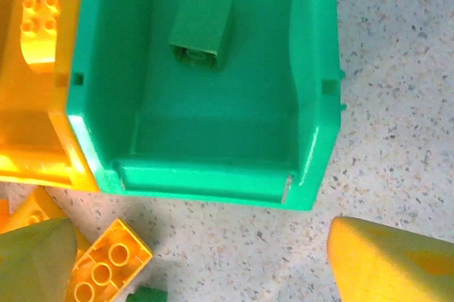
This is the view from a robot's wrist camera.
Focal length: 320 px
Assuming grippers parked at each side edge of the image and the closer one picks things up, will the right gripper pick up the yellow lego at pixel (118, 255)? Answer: no
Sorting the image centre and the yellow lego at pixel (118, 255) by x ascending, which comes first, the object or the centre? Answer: the object
